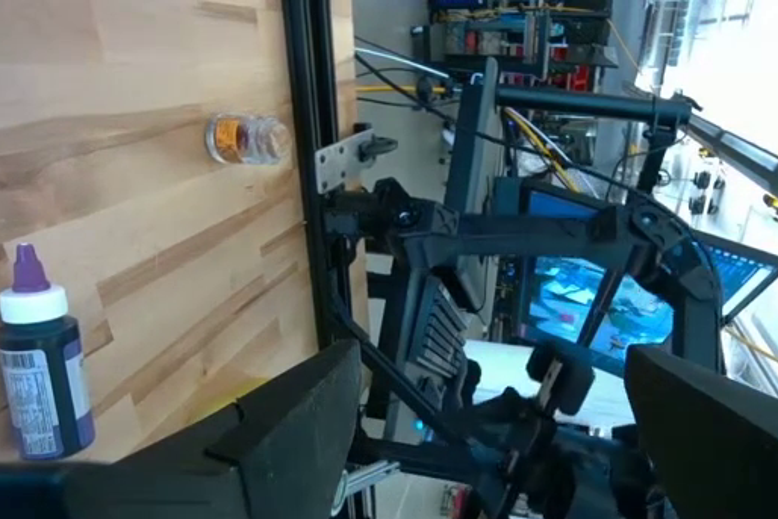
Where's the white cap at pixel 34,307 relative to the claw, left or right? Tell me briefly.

To line up with the white cap at pixel 34,307, the gripper must shift left.

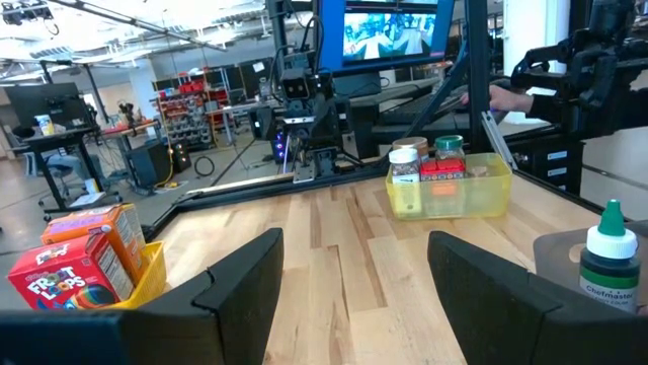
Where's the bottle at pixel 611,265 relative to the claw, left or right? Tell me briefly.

To line up with the bottle at pixel 611,265, the gripper must shift right.

